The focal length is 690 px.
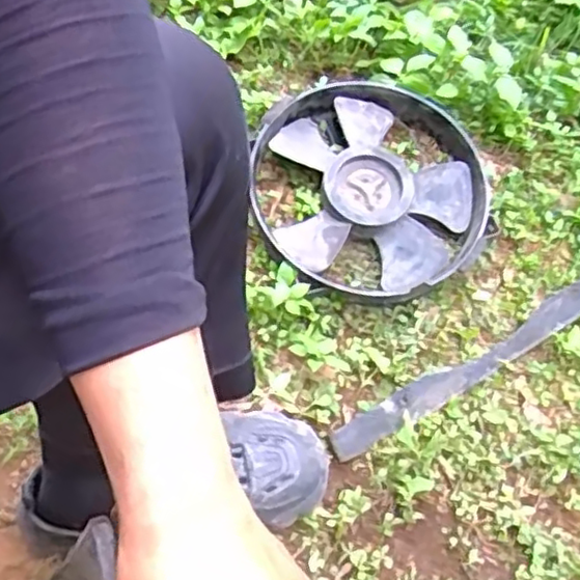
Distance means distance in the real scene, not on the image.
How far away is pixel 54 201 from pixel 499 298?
676 mm

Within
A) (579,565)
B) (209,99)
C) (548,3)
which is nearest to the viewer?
(209,99)

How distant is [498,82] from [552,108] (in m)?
0.095

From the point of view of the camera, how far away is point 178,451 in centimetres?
26.7

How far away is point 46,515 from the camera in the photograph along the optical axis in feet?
2.097

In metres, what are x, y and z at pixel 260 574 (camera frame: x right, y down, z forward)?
(-0.011, 0.111, 0.278)

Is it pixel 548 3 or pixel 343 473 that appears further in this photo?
pixel 548 3

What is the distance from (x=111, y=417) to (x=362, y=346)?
55.8cm

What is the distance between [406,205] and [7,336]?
0.565 m

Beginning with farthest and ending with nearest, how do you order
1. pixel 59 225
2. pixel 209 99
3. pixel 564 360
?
pixel 564 360 → pixel 209 99 → pixel 59 225

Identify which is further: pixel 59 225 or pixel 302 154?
pixel 302 154

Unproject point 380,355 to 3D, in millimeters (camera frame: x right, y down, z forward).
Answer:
(105, 75, 799)

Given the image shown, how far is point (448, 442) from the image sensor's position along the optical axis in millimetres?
766

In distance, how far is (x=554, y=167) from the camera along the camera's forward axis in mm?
886

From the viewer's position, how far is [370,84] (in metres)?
0.874

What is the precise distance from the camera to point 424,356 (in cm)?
80.3

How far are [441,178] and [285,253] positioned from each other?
0.717 feet

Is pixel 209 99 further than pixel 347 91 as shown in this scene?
No

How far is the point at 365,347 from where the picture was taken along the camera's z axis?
0.799 m

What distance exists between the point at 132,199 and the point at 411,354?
1.938ft

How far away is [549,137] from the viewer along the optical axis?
891mm

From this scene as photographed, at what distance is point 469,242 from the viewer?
82.1 centimetres

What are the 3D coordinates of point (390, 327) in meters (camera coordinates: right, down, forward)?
(0.120, 0.044, 0.812)
